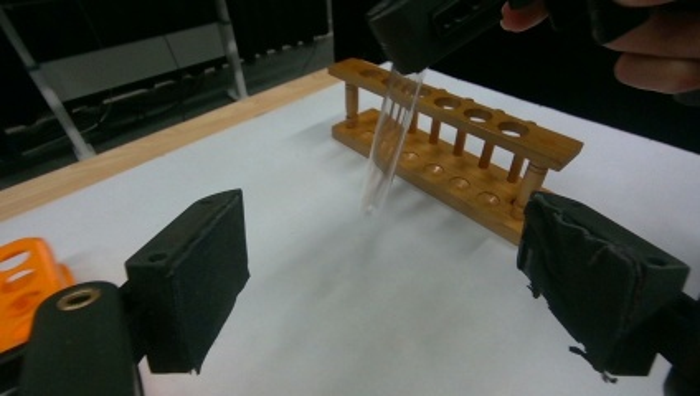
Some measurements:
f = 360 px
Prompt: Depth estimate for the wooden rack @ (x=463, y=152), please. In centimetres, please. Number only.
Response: 36.5

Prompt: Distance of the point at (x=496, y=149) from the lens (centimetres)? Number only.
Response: 39.5

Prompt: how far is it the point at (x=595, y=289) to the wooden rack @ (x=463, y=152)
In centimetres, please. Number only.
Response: 30.8

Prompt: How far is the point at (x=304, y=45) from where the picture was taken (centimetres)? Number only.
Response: 253.5

